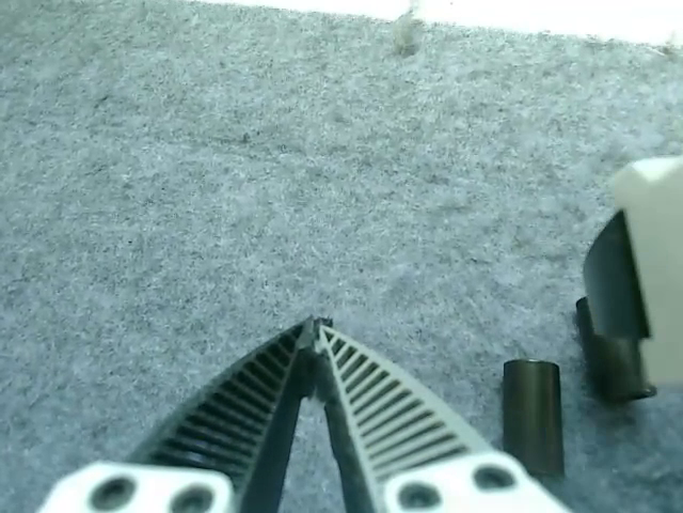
Operator: Give me the depth of the surface at 553,310.
Robot: Roughly 17.8 centimeters.
Operator: what is distance of the surface at 138,414 to the camera
Robot: Roughly 18.3 centimeters.
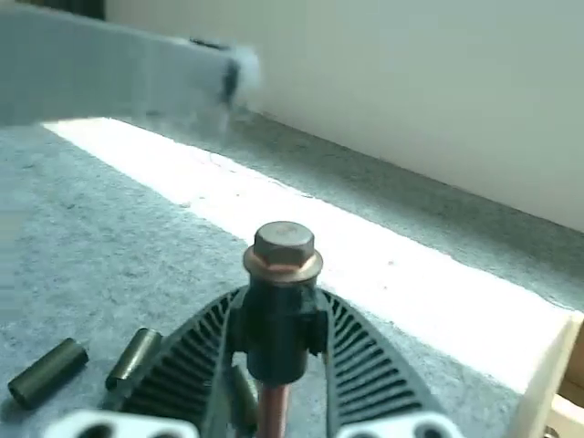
Operator: Give me the depth of the surface at 297,136.
Robot: Roughly 52.8 centimeters.
Operator: what is distance of the surface at 64,300 to the camera
Robot: Roughly 26.8 centimeters.
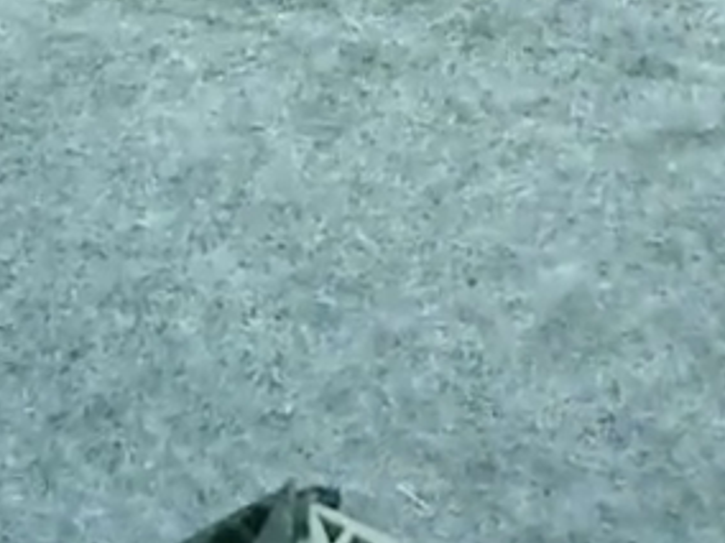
Operator: Give me the depth of the surface at 31,376.
Robot: Roughly 20.9 centimeters.
Operator: what is distance of the surface at 568,309 to the camera
Robot: Roughly 19.6 centimeters.
